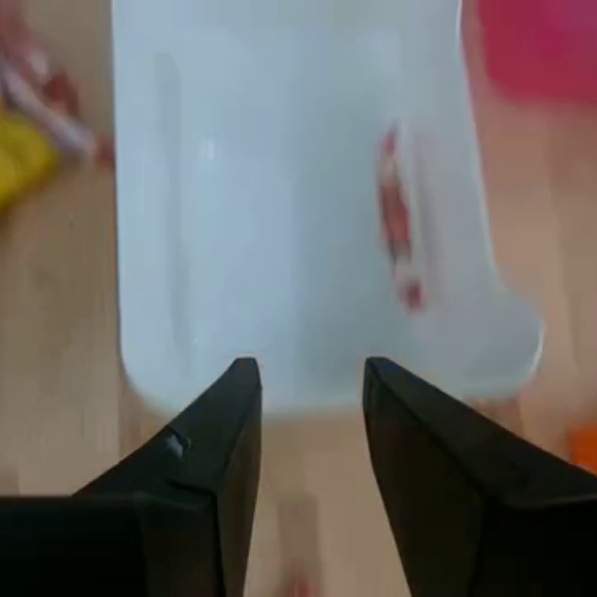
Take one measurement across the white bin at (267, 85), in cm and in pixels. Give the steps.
True size: about 13.7 cm
Edge pixels: (119, 209), (484, 200)
Size in the image = sqrt((484 - 119)^2 + (209 - 200)^2) = 365 px
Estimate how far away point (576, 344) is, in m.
0.262
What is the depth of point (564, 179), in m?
0.277
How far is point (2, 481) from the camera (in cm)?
23.3
